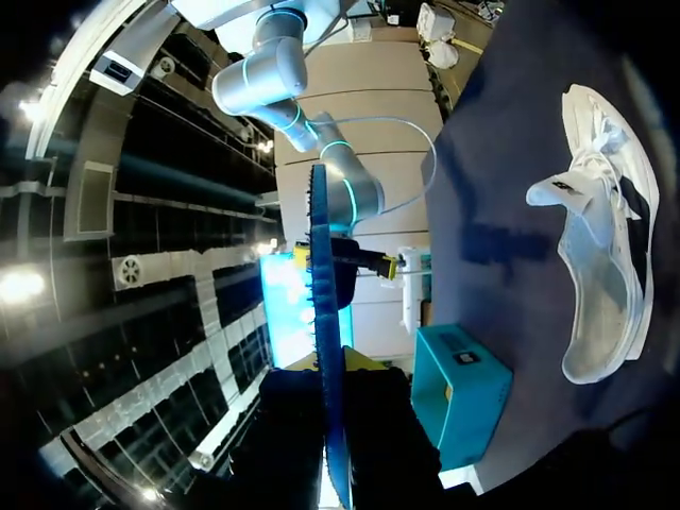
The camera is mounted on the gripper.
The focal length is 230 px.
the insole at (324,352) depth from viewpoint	7.2 cm
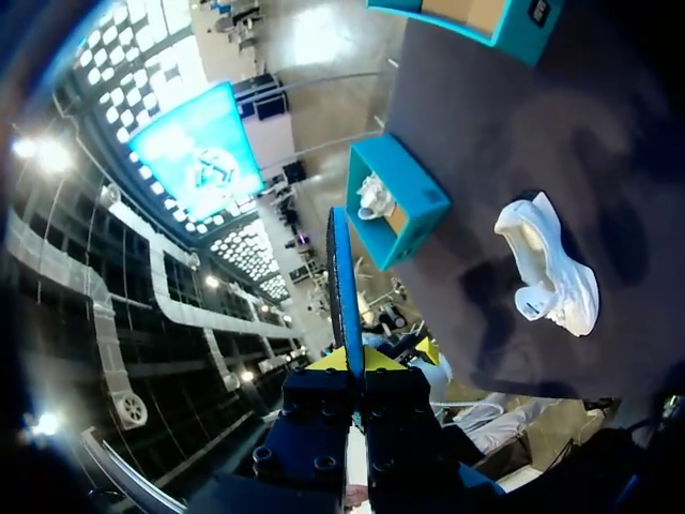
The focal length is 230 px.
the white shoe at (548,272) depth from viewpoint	24.2 cm
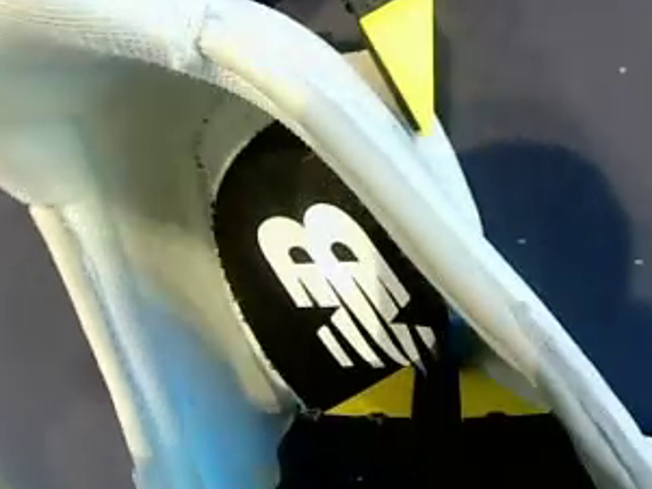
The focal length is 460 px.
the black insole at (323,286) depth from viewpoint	11.8 cm
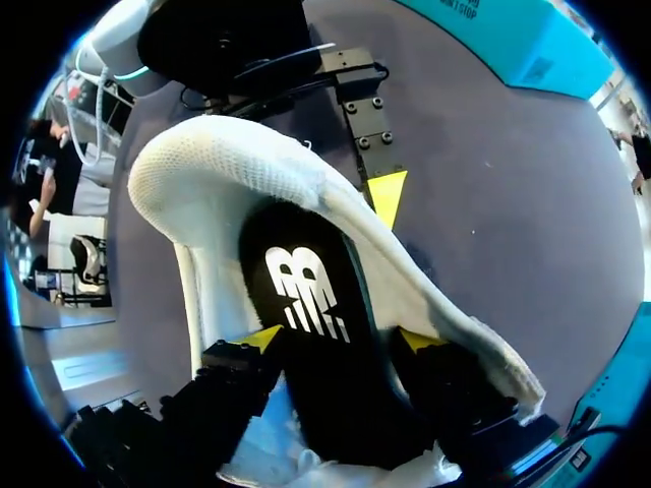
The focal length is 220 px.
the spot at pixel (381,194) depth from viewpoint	10.0 cm
